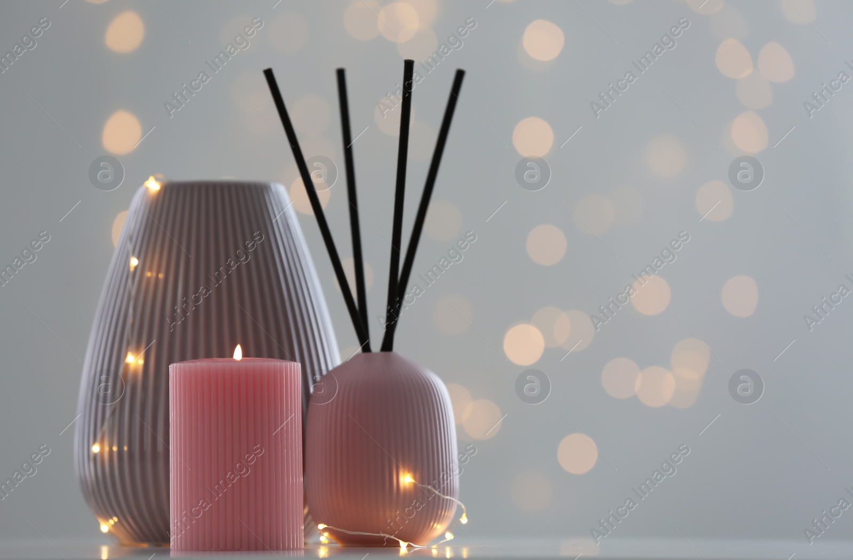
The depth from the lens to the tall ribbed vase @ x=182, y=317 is 67.7 centimeters.
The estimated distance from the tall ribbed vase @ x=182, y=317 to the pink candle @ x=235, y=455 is 11.1 centimeters.
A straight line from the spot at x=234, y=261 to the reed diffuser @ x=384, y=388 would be 11.7 centimeters long.
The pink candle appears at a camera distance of 59.8 centimeters.
